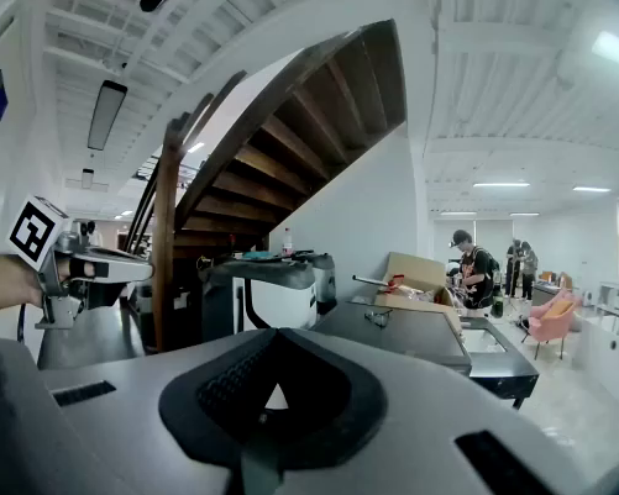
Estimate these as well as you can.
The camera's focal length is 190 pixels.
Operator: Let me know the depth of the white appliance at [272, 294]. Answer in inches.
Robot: 36.5 inches
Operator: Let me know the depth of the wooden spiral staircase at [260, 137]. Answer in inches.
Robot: 45.0 inches
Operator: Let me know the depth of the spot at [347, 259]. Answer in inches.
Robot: 83.6 inches
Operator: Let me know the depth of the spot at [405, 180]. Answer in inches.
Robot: 73.4 inches
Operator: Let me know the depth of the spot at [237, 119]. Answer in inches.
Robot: 39.6 inches
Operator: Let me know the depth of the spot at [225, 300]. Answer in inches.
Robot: 38.0 inches
